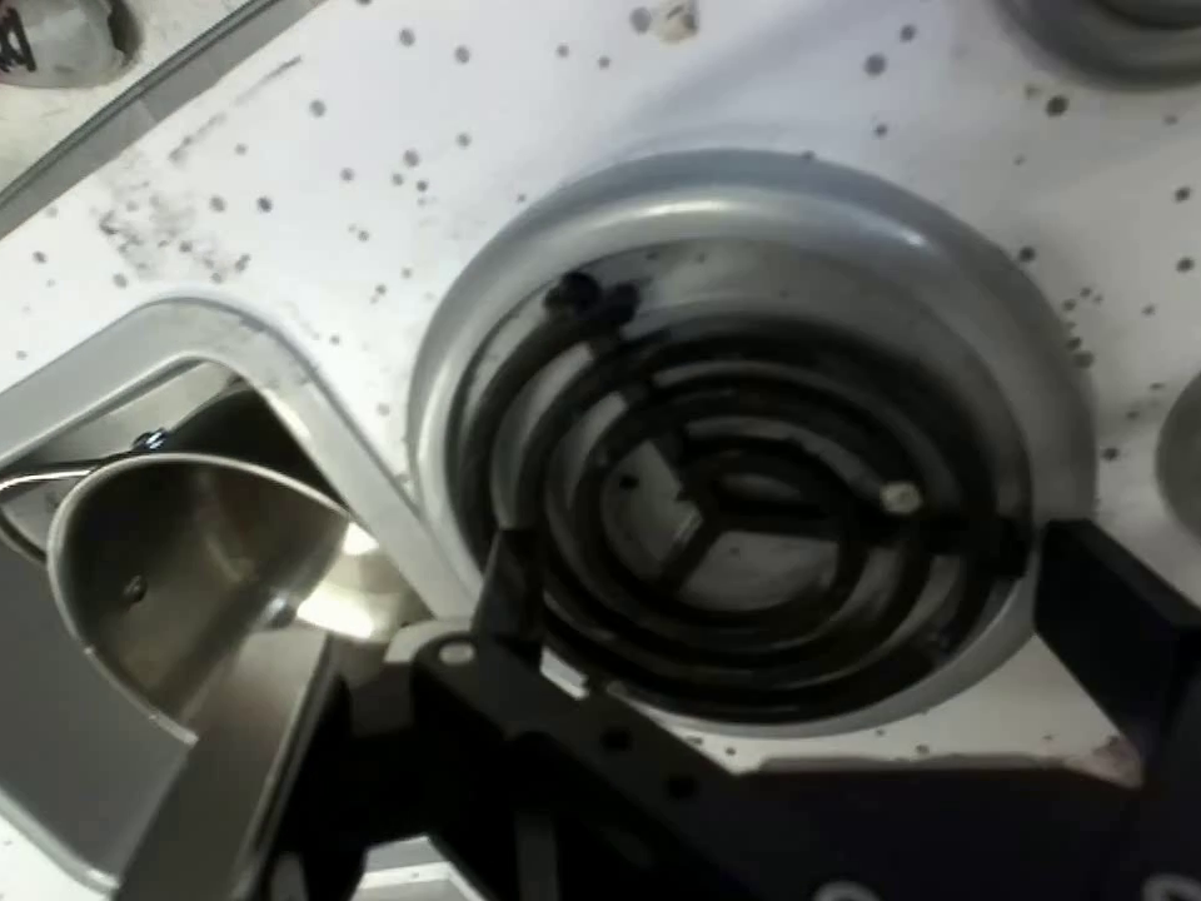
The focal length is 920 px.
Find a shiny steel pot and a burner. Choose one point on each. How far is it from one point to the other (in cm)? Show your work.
Shiny steel pot: at (214, 573), depth ~ 30.4 cm
Burner: at (803, 446), depth ~ 17.0 cm
Gap in the image plane ~ 17.6 cm
Depth gap = 30.4 - 17.0 = 13.4 cm
Distance = sqrt(gap in the image plane**2 + depth gap**2) = sqrt(17.6**2 + 13.4**2) = 22.1 cm
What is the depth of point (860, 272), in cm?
14.9
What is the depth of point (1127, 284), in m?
0.149
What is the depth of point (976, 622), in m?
0.177
